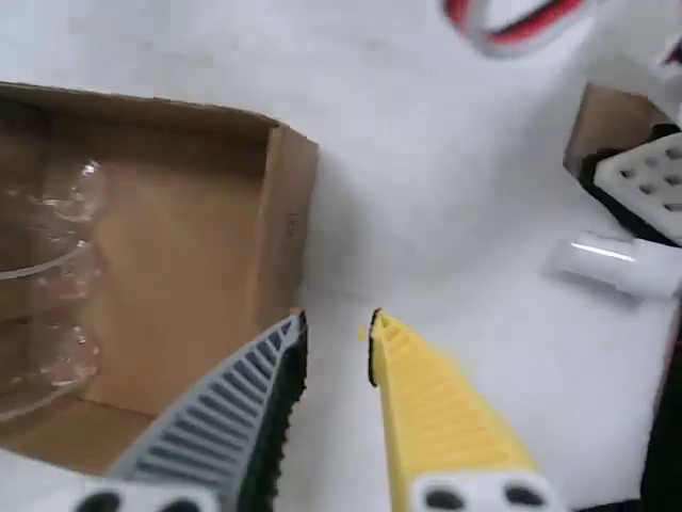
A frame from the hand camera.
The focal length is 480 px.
Prompt: Can you tell how far the surface at <131, 181> is from the camera?
[a] 1134 millimetres [b] 256 millimetres [c] 538 millimetres [d] 121 millimetres
Response: b

Prompt: what's the real distance the surface at <317, 212> to the surface at <426, 27>
[a] 102 millimetres [b] 195 millimetres
Response: a

Prompt: Guess how far the surface at <485, 261> is from the lens.
[a] 788 millimetres [b] 420 millimetres [c] 224 millimetres
Response: c

Prompt: What's the straight distance from the surface at <196, 243> over to the surface at <485, 261>?
[a] 14 millimetres [b] 66 millimetres [c] 30 millimetres [d] 144 millimetres
Response: d

Prompt: Estimate, in the real 3D scene, the distance from the surface at <179, 272> to the surface at <131, 181>.
[a] 55 millimetres [b] 88 millimetres [c] 35 millimetres
Response: a

Prompt: How far away does the surface at <426, 27> sit from the point where this was shot?
[a] 229 millimetres [b] 418 millimetres
Response: a

Prompt: Is the surface at <196, 243> at less than 360 millimetres from the camera?
[a] Yes [b] No
Response: a

Prompt: Given the surface at <179, 272> and the surface at <665, 426>, return the one closer to the camera.
[a] the surface at <179, 272> [b] the surface at <665, 426>
Response: b

